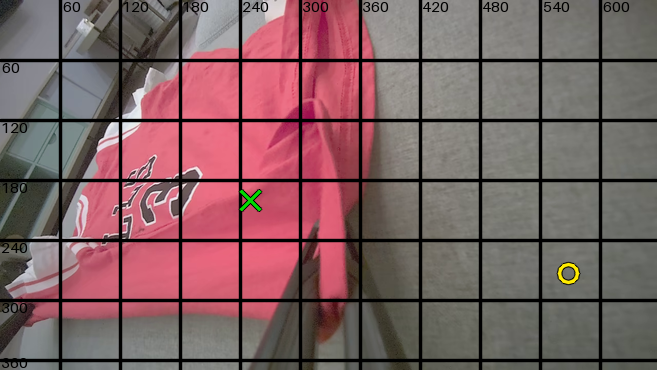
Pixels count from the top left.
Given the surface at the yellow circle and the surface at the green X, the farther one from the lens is the surface at the green X.
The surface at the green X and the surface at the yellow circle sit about 142 millimeters from each other.
